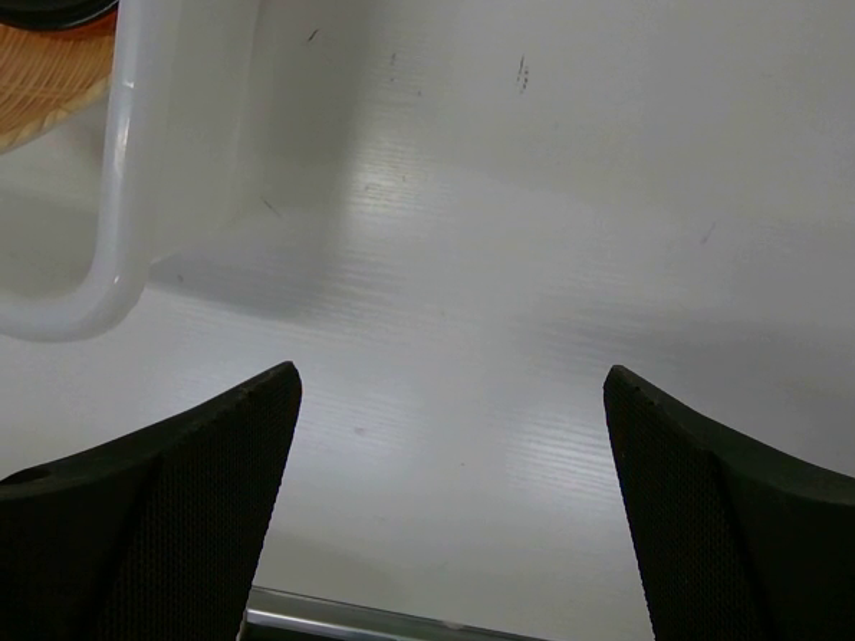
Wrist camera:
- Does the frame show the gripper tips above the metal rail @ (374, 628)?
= yes
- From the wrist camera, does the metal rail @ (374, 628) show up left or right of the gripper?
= left
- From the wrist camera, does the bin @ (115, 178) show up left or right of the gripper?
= left
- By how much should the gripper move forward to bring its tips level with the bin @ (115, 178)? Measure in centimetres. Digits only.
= 8
